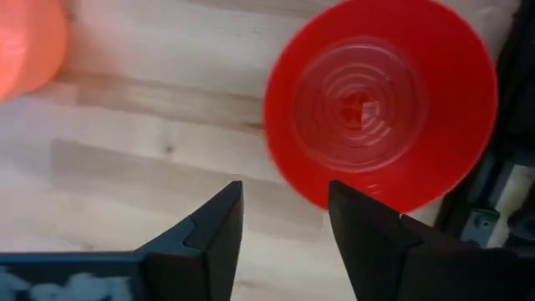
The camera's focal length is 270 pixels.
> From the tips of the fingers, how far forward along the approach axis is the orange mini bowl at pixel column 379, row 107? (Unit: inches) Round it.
3
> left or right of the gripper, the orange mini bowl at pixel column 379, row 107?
right
